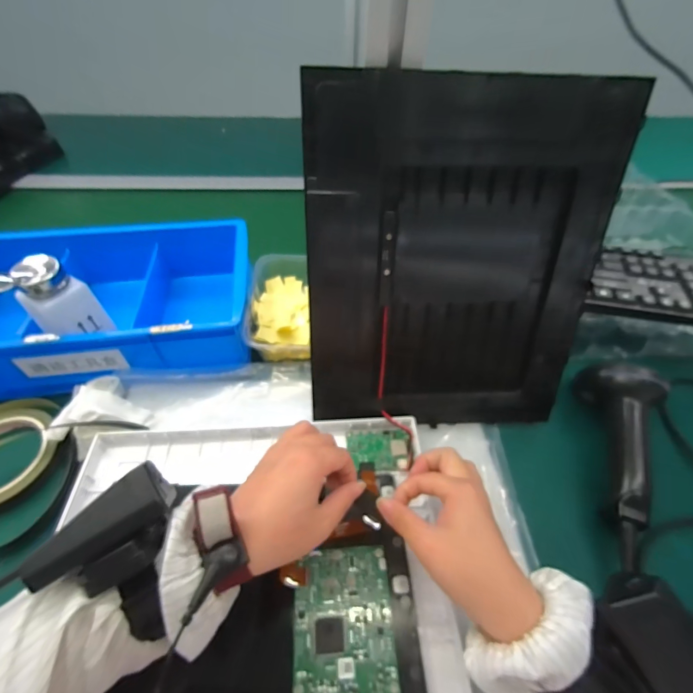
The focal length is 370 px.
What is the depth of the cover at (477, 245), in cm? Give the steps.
Opposite edges: (477, 73), (477, 423)
Real span ≈ 29.3 cm
Span in pixels = 423 - 73 = 350 px
Distance from the camera = focal length * real span / span in pixels = 370 * 29.3 / 350 = 31.0 cm
